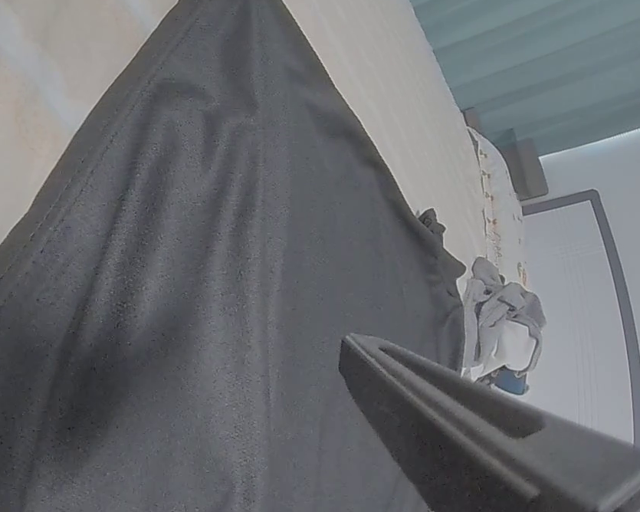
Question: Which is nearer to us in this shot, pixel (322, 374) or pixel (264, 220)? Tell me briefly.
Answer: Weighing pixel (322, 374) against pixel (264, 220) for camera distance, the nearer is pixel (264, 220).

Question: Pick the nearer of pixel (333, 254) and pixel (21, 373). Tell me briefly.
Answer: Of pixel (333, 254) and pixel (21, 373), the one in front from the camera's view is pixel (21, 373).

Question: Does pixel (0, 51) appear closer to the camera than pixel (435, 24) in this picture?
Answer: yes

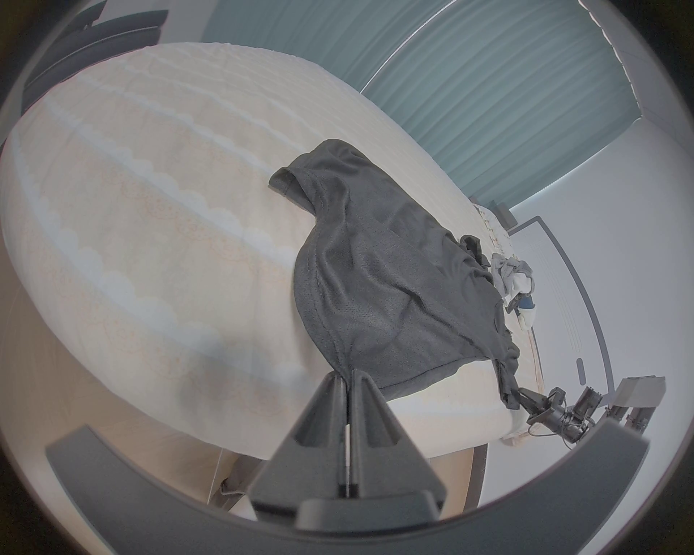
Question: Which is nearer to us in this shot, pixel (338, 319) or pixel (251, 369)? Tell me briefly.
Answer: Weighing pixel (338, 319) against pixel (251, 369) for camera distance, the nearer is pixel (251, 369).

Question: Pick the nearer of pixel (515, 245) and pixel (328, 269). Tell me briefly.
Answer: Of pixel (515, 245) and pixel (328, 269), the one in front from the camera's view is pixel (328, 269).

Question: Does pixel (271, 288) appear closer to the camera than pixel (393, 326) in this picture?
Answer: yes

